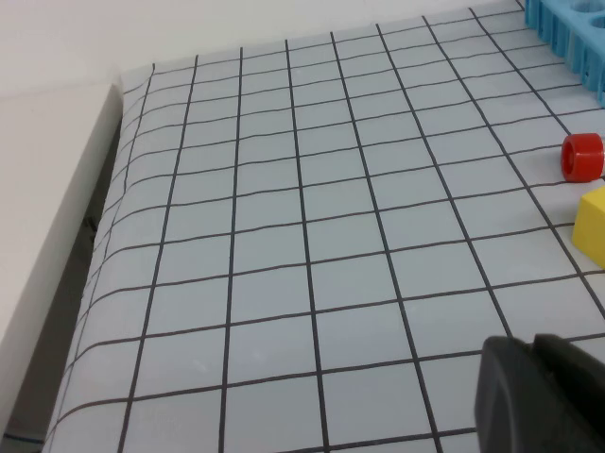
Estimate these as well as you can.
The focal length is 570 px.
Query: Find the distance between the spot at (x=500, y=139) and the camera. I need it in centimetres. Leave out the unit.
Result: 41.6
Query: Tell me if the spot at (x=23, y=392) is nearer to the camera than 80 cm.
Result: yes
Query: Would you say the spot at (x=281, y=278) or the spot at (x=29, y=218) is farther from the camera?
Result: spot at (x=29, y=218)
Query: Distance of the spot at (x=228, y=145) from the lens in centimetres? Leave out the unit.
Result: 46.3
Query: Camera distance of the spot at (x=81, y=139) in centimetres? Leave out the unit.
Result: 51.7
Query: From this vantage point, how far off is the spot at (x=316, y=208) in centimetres? Leave out the unit.
Result: 38.3
Query: Judging from the image, how far is the spot at (x=281, y=278) from the spot at (x=23, y=392) in centimetres? Leave out the unit.
Result: 18.6
